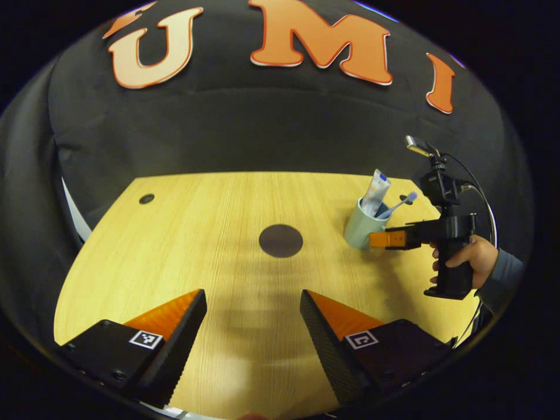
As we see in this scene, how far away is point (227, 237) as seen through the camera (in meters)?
0.357

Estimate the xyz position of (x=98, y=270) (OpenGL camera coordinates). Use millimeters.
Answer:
(-385, -151, -237)

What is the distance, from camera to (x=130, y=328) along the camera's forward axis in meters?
0.054

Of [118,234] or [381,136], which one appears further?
[381,136]

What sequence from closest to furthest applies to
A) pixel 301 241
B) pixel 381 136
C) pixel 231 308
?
pixel 231 308 < pixel 301 241 < pixel 381 136

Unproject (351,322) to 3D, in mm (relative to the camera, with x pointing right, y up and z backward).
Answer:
(49, -79, -92)

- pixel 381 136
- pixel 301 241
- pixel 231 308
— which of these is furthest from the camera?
pixel 381 136

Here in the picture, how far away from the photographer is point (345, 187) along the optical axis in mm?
534

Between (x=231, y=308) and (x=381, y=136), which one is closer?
(x=231, y=308)

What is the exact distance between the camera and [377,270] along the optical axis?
1.035 ft

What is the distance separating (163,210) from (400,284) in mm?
576

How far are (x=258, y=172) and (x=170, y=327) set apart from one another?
0.534m

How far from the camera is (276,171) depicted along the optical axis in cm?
57.1

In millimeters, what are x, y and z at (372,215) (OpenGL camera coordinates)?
(180, -11, -330)

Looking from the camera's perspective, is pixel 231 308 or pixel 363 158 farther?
pixel 363 158

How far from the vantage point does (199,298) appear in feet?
0.387

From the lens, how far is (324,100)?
40.7 centimetres

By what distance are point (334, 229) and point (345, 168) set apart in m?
0.293

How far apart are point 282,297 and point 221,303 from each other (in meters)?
0.096

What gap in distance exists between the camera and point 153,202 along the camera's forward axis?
424 mm

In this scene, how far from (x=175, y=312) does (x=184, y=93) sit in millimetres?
523

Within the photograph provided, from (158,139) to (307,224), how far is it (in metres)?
0.498

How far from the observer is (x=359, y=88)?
14.48 inches
